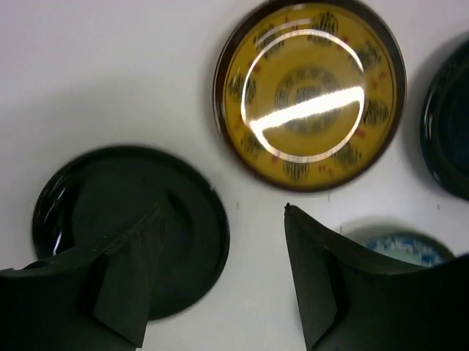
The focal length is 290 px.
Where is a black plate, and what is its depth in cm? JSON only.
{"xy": [103, 191], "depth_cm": 22.1}
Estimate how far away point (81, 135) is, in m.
0.221
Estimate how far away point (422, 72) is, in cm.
23.9
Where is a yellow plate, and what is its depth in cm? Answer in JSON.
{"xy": [310, 82], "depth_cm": 22.9}
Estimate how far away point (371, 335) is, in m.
0.062
